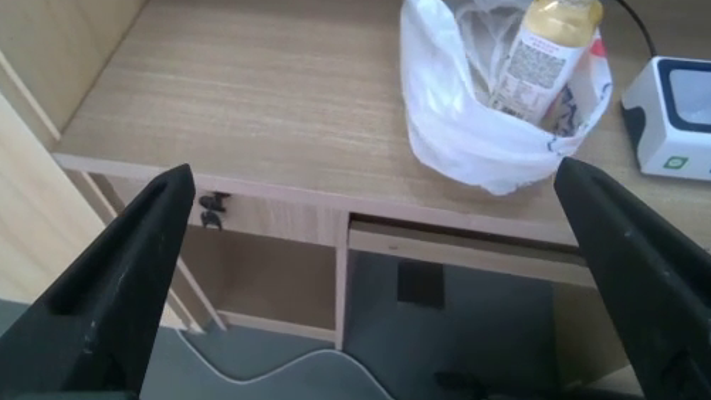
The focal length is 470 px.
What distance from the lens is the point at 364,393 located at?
3.274 ft

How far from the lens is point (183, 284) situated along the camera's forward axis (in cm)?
83.4

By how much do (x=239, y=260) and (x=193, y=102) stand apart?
547mm

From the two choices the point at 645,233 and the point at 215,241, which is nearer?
the point at 645,233

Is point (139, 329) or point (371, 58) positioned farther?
point (371, 58)

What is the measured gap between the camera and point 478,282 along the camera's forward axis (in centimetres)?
114.8

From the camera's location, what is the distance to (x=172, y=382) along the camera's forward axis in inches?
38.99

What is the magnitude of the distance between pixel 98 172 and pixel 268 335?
0.682 meters

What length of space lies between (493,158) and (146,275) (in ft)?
1.189

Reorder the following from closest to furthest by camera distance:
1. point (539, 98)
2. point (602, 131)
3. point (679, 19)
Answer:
point (539, 98)
point (602, 131)
point (679, 19)

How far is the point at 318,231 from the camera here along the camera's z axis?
0.545 meters

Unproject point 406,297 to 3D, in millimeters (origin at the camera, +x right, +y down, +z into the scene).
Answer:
(119, 231, 1105)

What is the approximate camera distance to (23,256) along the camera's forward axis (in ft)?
2.409

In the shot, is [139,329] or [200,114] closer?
[139,329]

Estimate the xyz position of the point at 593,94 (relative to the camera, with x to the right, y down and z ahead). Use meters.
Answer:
(0.215, -0.096, 0.427)

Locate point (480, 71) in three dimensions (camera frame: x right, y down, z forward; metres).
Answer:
(0.140, -0.145, 0.527)

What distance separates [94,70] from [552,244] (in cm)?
56.0

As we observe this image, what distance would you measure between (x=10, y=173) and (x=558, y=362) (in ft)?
3.582

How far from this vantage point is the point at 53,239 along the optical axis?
2.154 feet

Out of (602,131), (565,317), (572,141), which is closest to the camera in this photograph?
(572,141)

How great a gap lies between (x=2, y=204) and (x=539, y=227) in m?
0.664

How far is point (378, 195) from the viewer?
45.8 centimetres

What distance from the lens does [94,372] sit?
0.074 metres
